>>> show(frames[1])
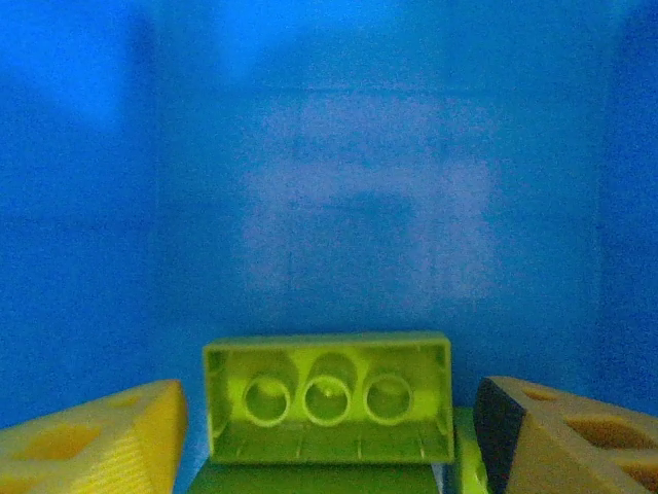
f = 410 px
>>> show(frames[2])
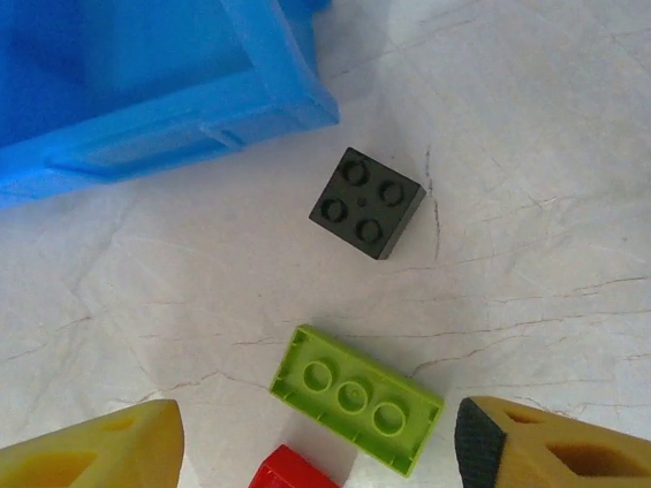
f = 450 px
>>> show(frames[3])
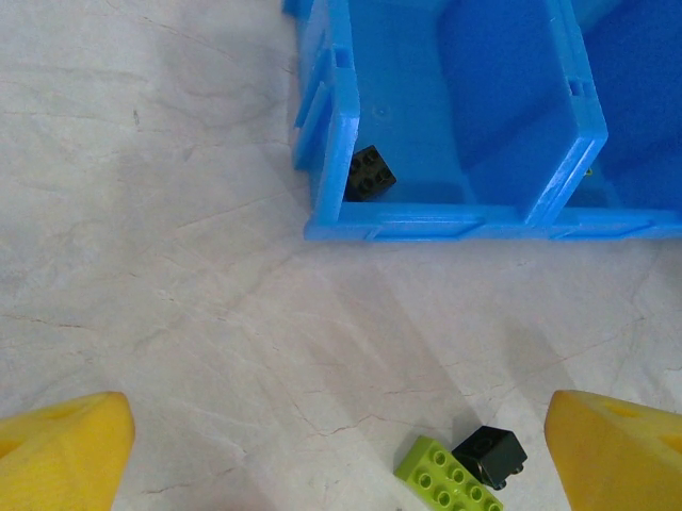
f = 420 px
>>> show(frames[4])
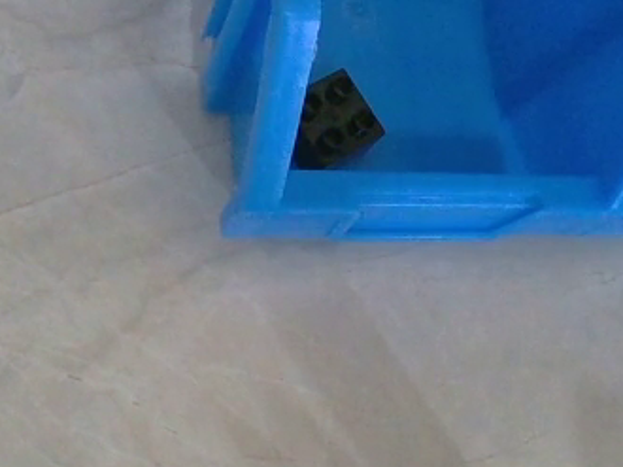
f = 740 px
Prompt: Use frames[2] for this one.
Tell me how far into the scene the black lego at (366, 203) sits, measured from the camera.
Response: 17.2 cm from the camera.

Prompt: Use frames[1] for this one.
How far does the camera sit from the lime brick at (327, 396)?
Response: That's 11.2 cm.

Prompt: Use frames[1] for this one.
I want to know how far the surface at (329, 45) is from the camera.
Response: Estimated at 11.4 cm.

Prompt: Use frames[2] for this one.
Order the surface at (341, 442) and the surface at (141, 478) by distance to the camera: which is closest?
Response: the surface at (141, 478)

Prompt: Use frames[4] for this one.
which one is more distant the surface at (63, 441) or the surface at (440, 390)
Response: I think the surface at (440, 390).

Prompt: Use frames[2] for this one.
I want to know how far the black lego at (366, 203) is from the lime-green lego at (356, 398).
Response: Best guess: 7.8 cm.

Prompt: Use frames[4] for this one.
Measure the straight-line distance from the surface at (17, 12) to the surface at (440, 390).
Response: It's about 22.5 cm.

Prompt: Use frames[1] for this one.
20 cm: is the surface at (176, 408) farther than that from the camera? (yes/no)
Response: no

